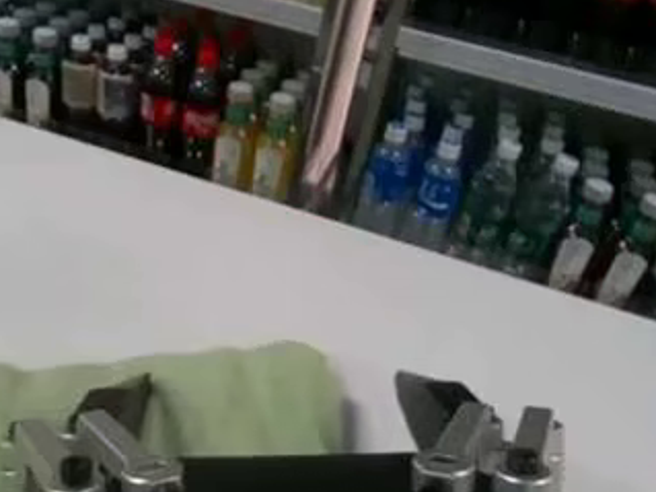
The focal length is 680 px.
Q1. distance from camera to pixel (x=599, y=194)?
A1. about 89.0 cm

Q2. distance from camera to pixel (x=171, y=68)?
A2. about 95.7 cm

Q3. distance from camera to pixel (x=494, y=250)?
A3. about 94.7 cm

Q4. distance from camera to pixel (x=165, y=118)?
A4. about 96.4 cm

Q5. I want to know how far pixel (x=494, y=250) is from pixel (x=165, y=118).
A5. about 49.5 cm

